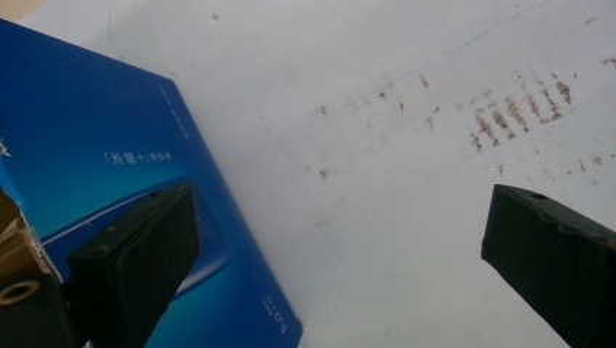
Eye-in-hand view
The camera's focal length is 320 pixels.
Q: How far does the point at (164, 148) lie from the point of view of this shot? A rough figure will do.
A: 21 centimeters.
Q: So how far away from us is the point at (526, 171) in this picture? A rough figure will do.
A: 23 centimeters.
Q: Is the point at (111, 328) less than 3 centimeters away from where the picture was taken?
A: No.
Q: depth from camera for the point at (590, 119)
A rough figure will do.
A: 22 centimeters.
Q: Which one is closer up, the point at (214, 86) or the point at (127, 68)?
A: The point at (127, 68).
